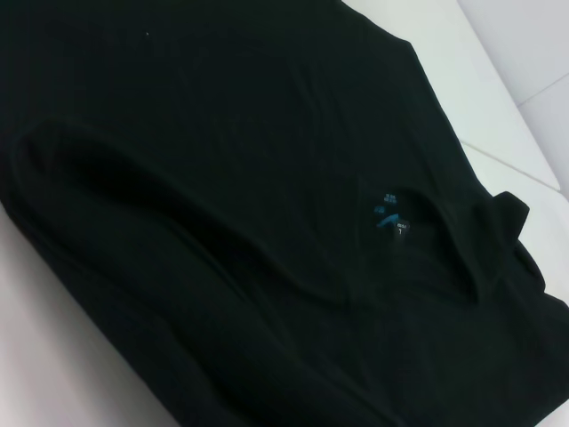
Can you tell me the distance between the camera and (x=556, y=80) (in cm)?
86.2

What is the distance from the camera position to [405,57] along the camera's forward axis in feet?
1.865

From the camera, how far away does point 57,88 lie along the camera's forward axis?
0.231m

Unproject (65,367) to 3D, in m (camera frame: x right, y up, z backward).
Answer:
(-0.069, -0.049, -0.178)

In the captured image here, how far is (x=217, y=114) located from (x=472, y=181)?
1.011 feet

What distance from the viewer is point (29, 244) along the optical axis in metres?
0.191

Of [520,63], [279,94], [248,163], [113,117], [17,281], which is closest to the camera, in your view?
[17,281]

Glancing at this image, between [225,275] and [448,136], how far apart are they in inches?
14.36

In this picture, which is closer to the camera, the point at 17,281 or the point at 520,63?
the point at 17,281

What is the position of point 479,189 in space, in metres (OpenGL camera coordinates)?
(0.193, 0.025, -0.523)

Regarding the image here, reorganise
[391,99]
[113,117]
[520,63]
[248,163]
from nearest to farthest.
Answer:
1. [113,117]
2. [248,163]
3. [391,99]
4. [520,63]

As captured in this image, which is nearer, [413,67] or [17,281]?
[17,281]

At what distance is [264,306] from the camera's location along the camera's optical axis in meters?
0.249

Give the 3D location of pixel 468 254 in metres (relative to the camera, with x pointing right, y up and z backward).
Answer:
(0.145, -0.029, -0.415)

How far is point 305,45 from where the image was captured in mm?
412

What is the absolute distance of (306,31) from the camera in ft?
1.402

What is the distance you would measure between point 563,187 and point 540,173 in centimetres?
10.9

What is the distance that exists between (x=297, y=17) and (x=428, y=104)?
177 millimetres

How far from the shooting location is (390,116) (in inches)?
18.21

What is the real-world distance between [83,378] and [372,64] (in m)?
0.393

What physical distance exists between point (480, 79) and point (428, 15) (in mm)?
123

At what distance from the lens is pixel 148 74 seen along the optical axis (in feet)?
0.913

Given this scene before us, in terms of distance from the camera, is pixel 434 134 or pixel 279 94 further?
pixel 434 134
